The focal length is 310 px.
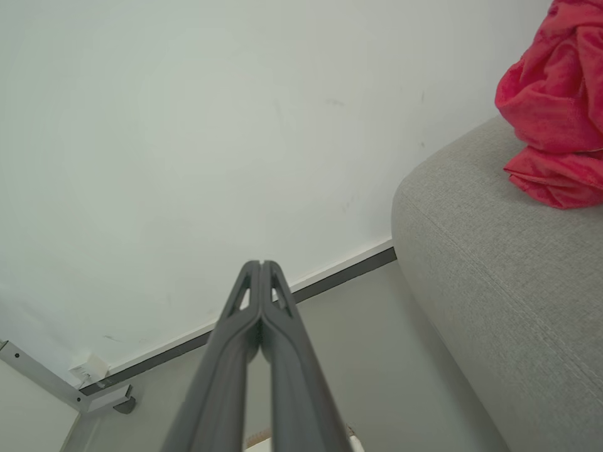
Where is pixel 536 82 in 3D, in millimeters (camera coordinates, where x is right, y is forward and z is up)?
(186, 268, 114)

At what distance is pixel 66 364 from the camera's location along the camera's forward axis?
0.92 meters

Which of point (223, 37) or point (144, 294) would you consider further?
point (144, 294)

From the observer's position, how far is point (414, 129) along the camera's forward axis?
0.69 meters

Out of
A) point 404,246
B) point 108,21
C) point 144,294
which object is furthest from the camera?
point 144,294

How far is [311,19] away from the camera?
58.2 centimetres

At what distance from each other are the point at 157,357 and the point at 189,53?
34.23 inches

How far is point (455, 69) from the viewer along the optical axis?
649mm

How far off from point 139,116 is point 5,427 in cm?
81.9

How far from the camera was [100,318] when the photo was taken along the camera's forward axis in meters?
0.85

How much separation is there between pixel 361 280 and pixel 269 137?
44.2cm

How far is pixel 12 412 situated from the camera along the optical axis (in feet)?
2.11

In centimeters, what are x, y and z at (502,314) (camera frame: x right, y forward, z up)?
(16.3, 26.1, -7.3)

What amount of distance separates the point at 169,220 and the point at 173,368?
1.652ft

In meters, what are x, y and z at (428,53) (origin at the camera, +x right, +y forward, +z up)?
(0.237, 0.631, 0.326)

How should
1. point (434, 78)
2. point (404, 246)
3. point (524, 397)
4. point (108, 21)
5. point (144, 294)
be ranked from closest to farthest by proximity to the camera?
point (524, 397) → point (404, 246) → point (108, 21) → point (434, 78) → point (144, 294)

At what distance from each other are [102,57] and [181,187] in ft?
0.94

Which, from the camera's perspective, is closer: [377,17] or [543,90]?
[543,90]

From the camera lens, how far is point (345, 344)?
695 mm

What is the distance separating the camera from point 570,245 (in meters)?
0.24

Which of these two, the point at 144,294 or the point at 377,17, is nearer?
the point at 377,17

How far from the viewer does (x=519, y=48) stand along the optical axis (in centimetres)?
64.1

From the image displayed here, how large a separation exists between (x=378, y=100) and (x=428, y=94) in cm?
10.0
